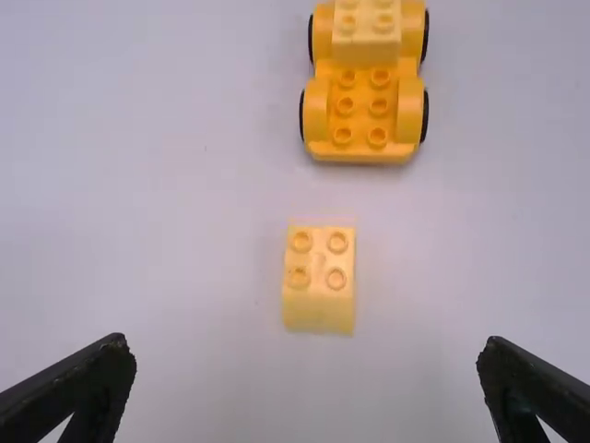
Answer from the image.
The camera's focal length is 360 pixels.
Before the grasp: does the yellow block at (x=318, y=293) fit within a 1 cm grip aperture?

No

